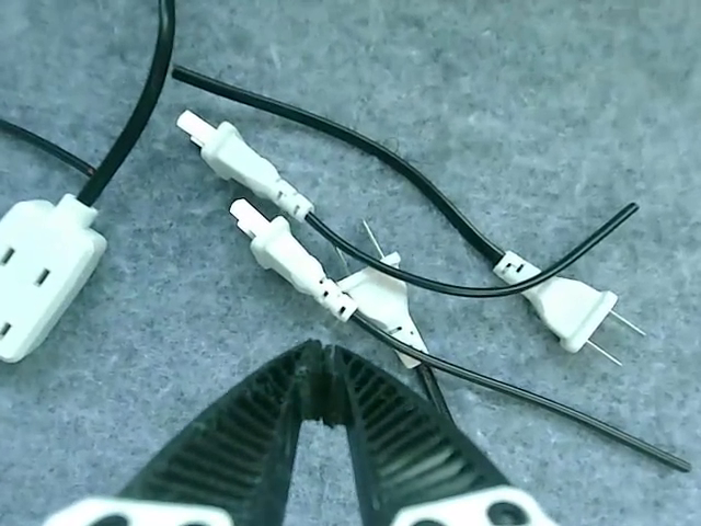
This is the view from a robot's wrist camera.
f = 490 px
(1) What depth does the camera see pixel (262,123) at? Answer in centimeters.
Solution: About 17.8 cm from the camera.
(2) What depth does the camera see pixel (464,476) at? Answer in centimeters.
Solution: About 8.4 cm from the camera.
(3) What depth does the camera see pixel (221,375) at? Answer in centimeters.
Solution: About 17.7 cm from the camera.
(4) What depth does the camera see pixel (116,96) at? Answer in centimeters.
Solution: About 17.9 cm from the camera.
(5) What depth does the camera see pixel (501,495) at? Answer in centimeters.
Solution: About 7.8 cm from the camera.
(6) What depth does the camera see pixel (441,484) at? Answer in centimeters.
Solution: About 8.2 cm from the camera.
